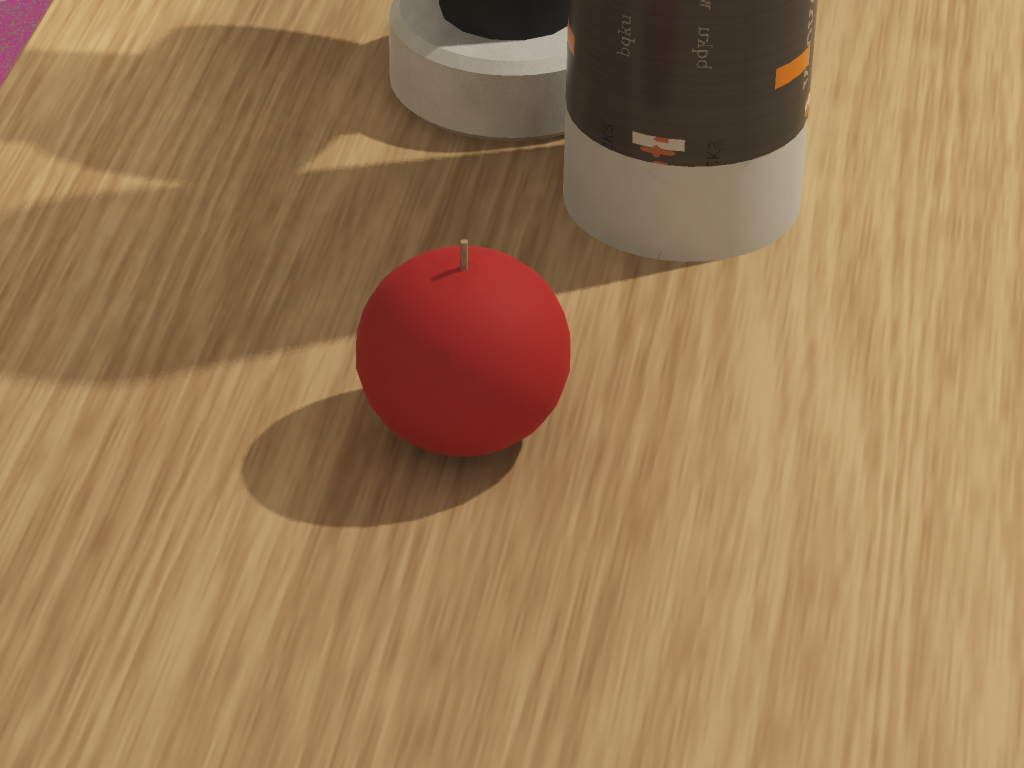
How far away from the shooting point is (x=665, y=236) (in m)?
1.10

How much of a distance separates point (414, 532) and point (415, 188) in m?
0.20

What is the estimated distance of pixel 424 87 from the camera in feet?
3.84

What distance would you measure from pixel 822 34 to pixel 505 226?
0.634 ft

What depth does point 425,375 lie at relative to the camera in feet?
3.19

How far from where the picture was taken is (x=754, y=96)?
1.07 meters

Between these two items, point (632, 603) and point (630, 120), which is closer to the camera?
point (632, 603)

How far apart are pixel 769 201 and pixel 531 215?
0.09m

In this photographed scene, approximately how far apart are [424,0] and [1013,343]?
0.899ft

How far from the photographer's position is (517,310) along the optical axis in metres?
0.98

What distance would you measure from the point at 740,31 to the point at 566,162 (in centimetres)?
10.0

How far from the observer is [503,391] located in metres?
0.97

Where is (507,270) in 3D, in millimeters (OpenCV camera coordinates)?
(-1, -36, 989)

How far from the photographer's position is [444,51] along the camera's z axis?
1.16 meters

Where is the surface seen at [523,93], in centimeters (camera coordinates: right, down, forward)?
(0.4, -10.9, 115.7)

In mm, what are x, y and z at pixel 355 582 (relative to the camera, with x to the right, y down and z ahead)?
(-49, 62, 959)

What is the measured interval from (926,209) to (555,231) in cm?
13.8

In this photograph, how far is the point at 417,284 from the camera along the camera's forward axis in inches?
38.70

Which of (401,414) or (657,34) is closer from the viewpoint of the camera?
(401,414)

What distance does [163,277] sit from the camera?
43.11 inches

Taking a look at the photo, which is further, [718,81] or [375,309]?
[718,81]
